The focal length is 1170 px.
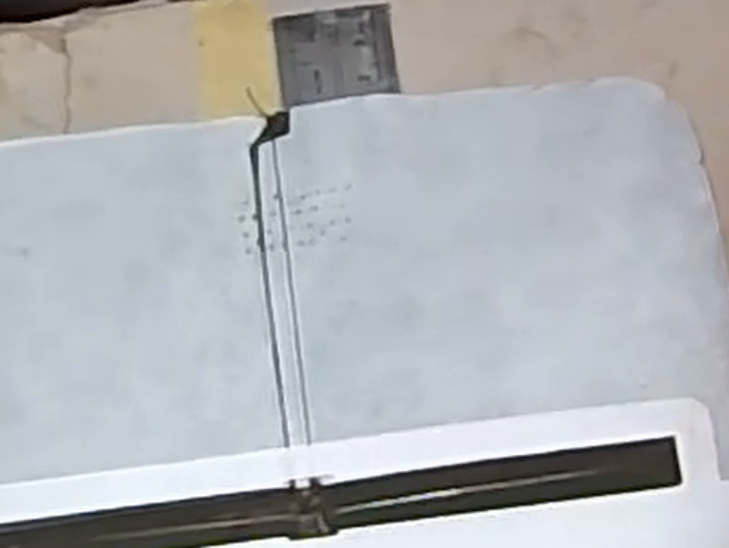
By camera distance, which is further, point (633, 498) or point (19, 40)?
point (19, 40)

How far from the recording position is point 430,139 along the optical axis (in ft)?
0.94

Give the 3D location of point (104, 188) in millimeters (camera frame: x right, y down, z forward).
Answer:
(-62, -20, 287)

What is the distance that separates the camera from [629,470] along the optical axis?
0.27m

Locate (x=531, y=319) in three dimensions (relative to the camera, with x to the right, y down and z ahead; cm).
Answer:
(4.0, 1.1, 27.6)

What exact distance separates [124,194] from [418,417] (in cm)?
8.8

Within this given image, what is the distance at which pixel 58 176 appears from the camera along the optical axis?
0.944 feet

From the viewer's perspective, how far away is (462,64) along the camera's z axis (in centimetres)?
29.1

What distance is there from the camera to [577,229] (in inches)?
11.05

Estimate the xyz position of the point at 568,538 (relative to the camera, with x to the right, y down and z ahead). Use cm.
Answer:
(4.7, 6.1, 26.6)

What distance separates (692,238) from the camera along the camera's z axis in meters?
0.28

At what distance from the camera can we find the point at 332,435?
272mm

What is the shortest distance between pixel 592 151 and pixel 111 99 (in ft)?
0.39

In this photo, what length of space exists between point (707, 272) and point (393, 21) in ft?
0.33

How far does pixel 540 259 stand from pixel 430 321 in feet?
0.10

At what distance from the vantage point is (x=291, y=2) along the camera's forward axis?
0.30m

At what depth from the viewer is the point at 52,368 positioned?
27.9 centimetres

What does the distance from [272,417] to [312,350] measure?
18 millimetres

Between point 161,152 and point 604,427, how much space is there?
12.4 cm
